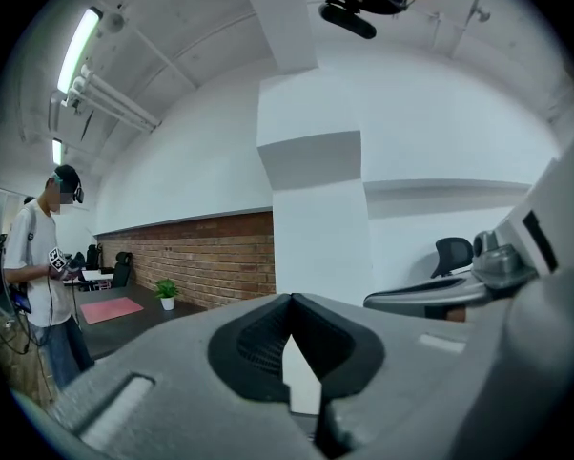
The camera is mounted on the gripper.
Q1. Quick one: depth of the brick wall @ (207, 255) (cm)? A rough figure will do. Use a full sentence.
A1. Seen from the camera, the brick wall @ (207, 255) lies at a depth of 97 cm.

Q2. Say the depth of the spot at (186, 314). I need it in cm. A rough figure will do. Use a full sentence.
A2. Measured from the camera, the spot at (186, 314) is 81 cm away.

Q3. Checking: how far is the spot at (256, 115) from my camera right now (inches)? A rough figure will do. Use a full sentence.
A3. In this image, the depth of the spot at (256, 115) is roughly 32 in.

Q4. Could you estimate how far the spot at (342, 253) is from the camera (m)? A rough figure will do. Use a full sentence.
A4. The spot at (342, 253) has a depth from the camera of 0.56 m.

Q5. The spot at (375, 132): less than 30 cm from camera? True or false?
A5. False.

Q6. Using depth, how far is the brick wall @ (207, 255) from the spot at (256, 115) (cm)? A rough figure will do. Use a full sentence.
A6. The actual distance between the brick wall @ (207, 255) and the spot at (256, 115) is close to 105 cm.

